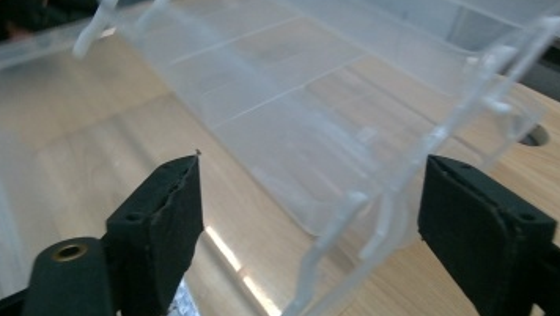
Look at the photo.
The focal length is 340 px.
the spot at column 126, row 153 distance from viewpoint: 0.34 m
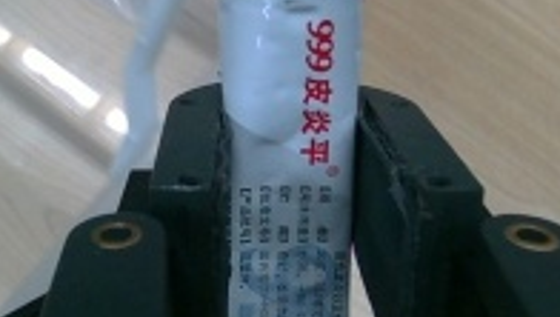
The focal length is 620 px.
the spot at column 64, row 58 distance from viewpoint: 0.29 m
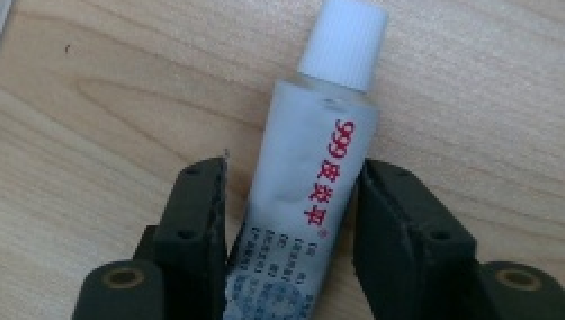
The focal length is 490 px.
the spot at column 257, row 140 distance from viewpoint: 0.12 m
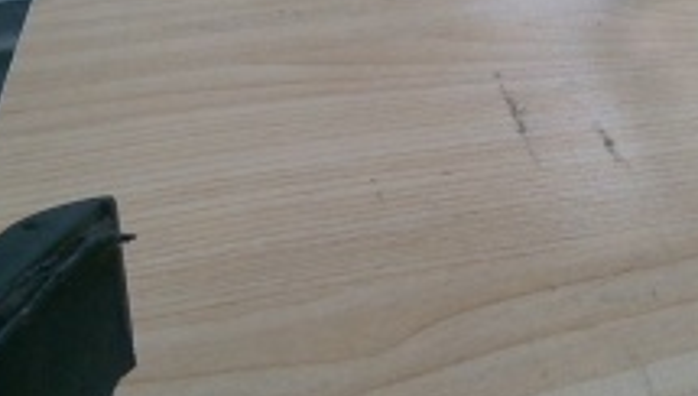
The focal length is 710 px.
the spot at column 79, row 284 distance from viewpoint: 0.08 m
